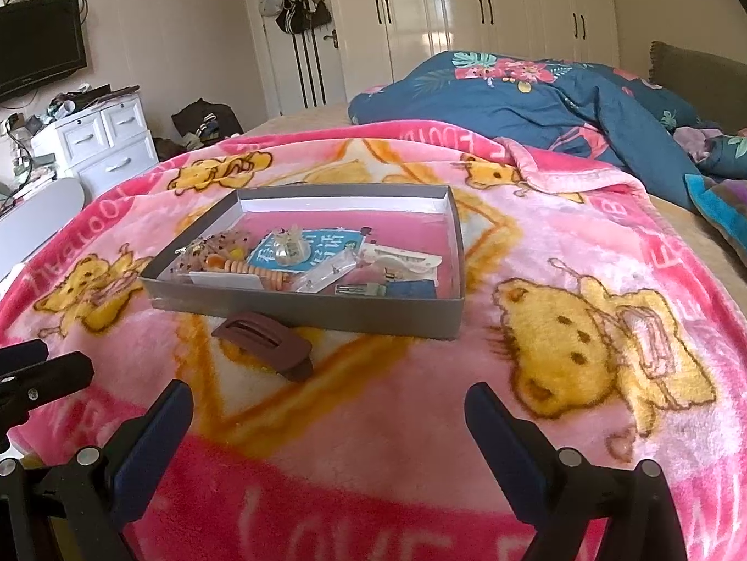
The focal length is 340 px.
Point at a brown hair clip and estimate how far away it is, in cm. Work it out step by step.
Location: (266, 343)
Edges: (258, 360), (280, 322)
Size in pixels = sqrt((280 - 258)**2 + (360 - 322)**2) = 44 px
True size ~ 3.2 cm
Distance from the camera = focal length * true size / size in pixels = 340 * 3.2 / 44 = 24.7 cm
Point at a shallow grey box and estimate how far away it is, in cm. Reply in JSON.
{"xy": [310, 310], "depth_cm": 25.9}
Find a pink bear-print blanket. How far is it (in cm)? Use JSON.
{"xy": [524, 271], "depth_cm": 29.1}
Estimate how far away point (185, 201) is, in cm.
55.9
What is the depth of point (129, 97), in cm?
124.1
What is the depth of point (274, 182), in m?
0.575
